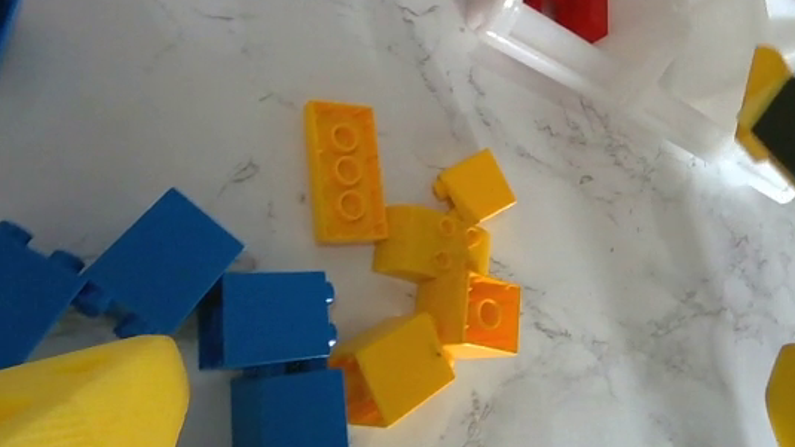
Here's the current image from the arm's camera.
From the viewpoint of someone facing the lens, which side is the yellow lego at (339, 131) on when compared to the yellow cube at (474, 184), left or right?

right

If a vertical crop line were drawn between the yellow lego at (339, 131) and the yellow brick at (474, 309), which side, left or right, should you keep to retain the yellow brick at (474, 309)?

right

